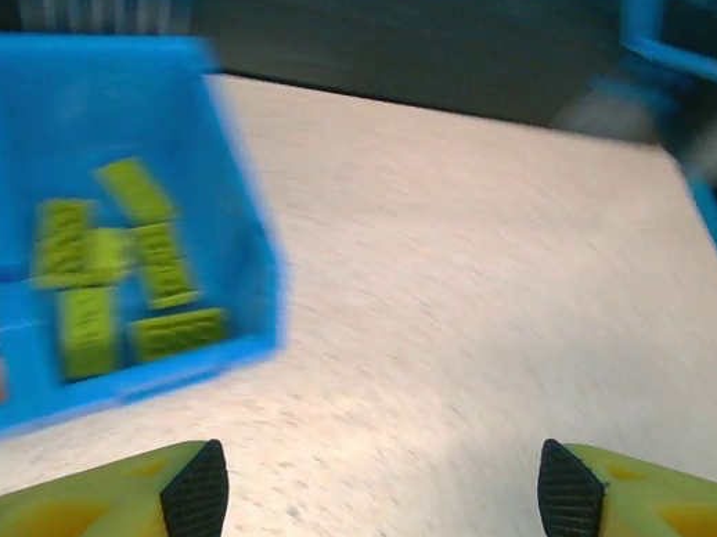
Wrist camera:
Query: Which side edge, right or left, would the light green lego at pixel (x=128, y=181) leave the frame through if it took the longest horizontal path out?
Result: Right
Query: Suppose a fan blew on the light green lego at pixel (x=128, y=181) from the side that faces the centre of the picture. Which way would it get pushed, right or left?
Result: Left
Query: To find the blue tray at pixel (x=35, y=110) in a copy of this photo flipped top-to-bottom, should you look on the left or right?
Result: Left
